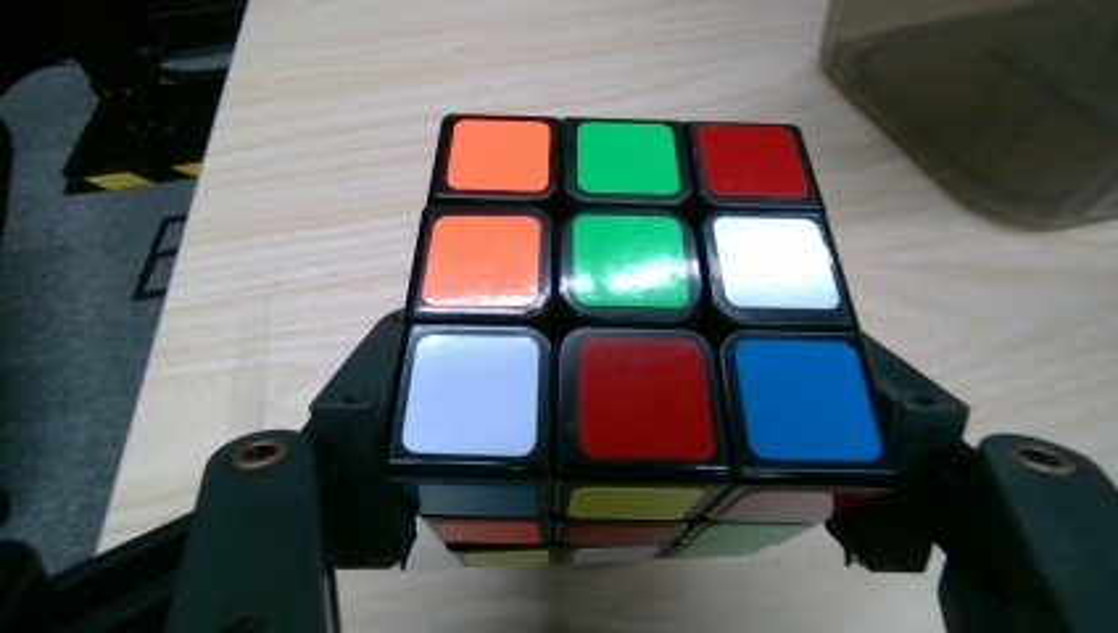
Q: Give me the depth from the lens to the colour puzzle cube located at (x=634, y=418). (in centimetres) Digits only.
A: 6.5
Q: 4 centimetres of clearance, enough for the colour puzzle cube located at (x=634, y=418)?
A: No
